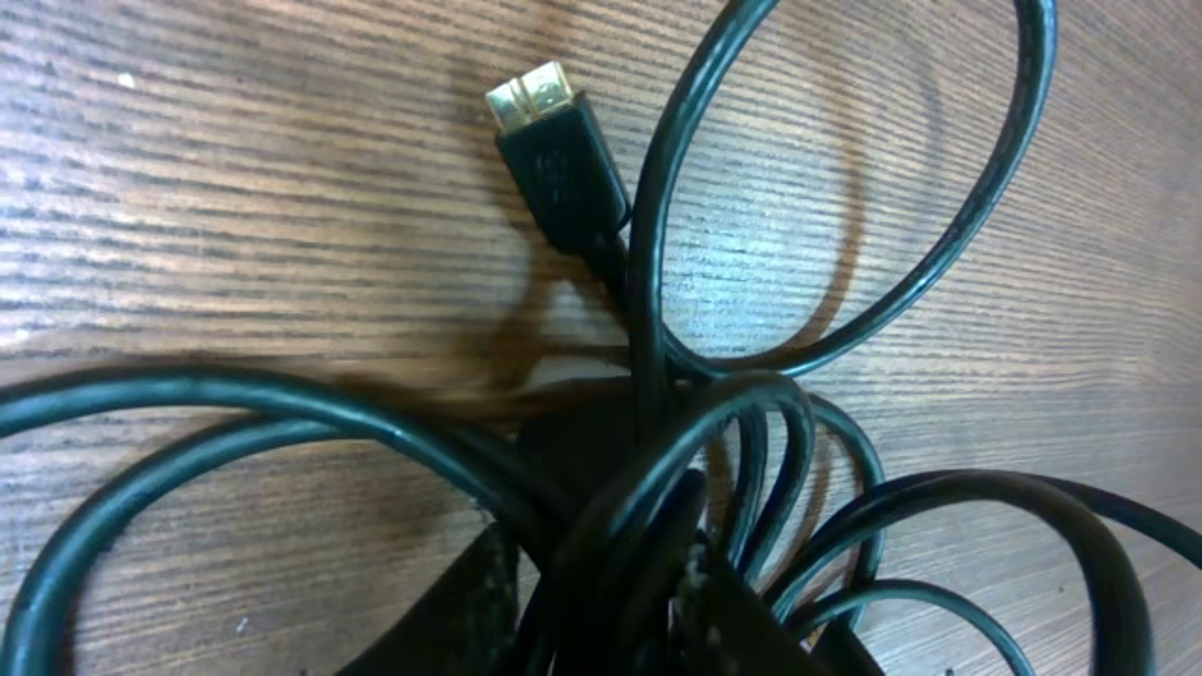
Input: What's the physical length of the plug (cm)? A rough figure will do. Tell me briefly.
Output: 3 cm, roughly.
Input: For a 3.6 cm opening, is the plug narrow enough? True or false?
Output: true
